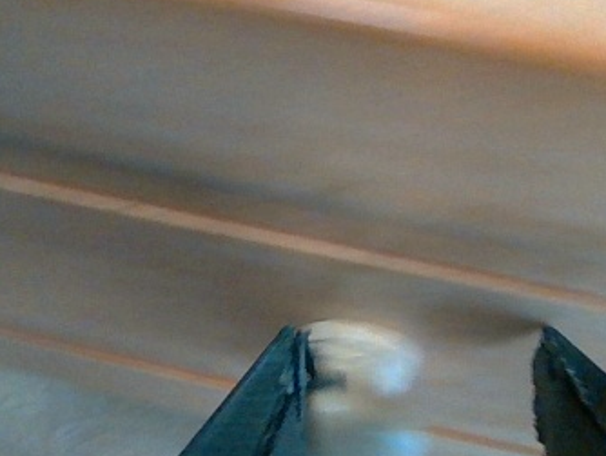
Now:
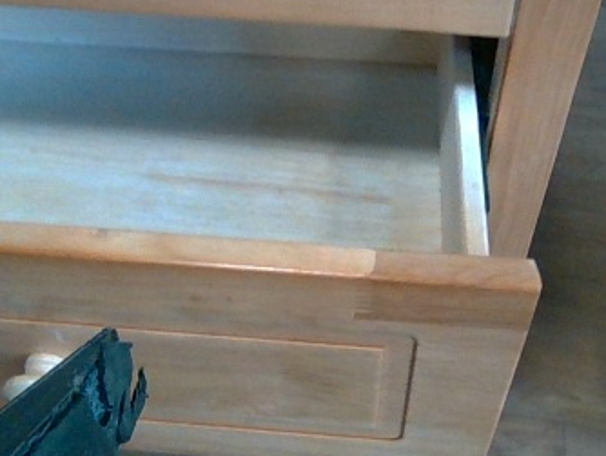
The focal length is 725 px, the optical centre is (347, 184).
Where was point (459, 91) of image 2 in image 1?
out of view
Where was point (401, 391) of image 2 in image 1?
out of view
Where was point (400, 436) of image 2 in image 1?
out of view
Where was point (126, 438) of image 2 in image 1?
on the gripper
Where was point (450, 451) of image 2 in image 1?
out of view
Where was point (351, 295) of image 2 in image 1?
out of view
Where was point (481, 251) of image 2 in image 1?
out of view
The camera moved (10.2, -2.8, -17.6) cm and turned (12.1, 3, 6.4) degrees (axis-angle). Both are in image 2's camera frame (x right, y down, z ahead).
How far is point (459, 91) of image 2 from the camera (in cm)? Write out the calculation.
In image 1: out of view, so can't triangulate
Depth: about 37.7 cm
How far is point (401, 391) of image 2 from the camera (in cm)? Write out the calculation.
In image 1: out of view, so can't triangulate
Depth: about 29.0 cm
